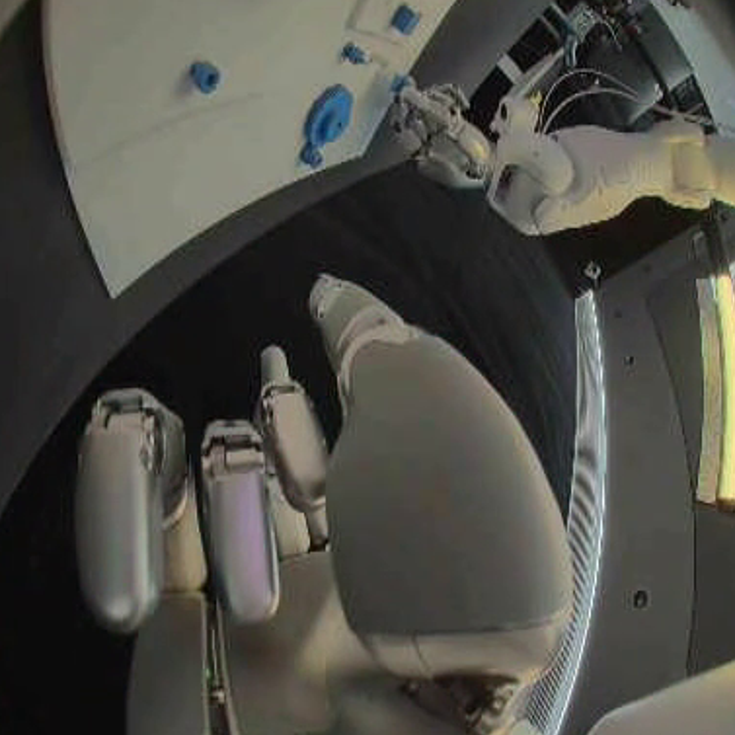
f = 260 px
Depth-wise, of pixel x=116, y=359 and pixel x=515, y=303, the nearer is pixel x=116, y=359.
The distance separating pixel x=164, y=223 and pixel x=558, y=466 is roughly 163 cm.
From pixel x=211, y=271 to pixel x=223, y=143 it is 16 cm.
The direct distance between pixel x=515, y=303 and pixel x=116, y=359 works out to 154 cm.
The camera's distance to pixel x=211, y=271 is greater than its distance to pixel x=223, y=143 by 13 cm.
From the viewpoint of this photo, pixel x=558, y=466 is 116 cm away.
